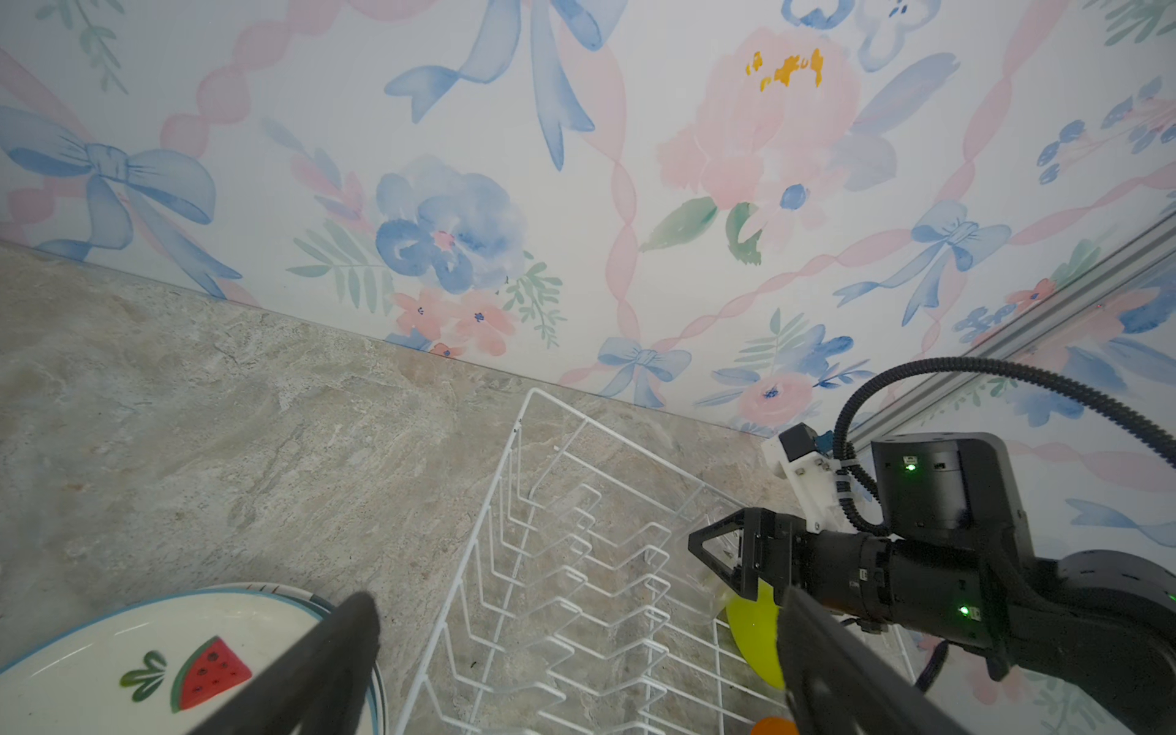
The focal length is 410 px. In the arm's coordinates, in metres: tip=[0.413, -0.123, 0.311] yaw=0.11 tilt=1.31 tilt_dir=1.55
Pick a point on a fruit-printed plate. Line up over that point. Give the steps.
Fruit-printed plate: at (153, 667)
Spot straight below the gripper: below the image
Error right in the image ≈ -0.139 m
Error up in the image ≈ 0.033 m
Image right, in the arm's axes = (cos(yaw), sin(yaw)) = (cos(0.11), sin(0.11)) = (0.994, 0.110)
Image up, in the arm's axes = (-sin(yaw), cos(yaw)) = (-0.110, 0.994)
Move = error right * image right + error up * image up = -0.139 * (0.994, 0.110) + 0.033 * (-0.110, 0.994) = (-0.142, 0.018) m
New position = tip + move = (0.413, -0.123) + (-0.142, 0.018) = (0.271, -0.105) m
Length of the move = sqrt((-0.142)^2 + 0.018^2) = 0.143 m
Already lined up (within 0.02 m)? 0.143 >= 0.02, so no
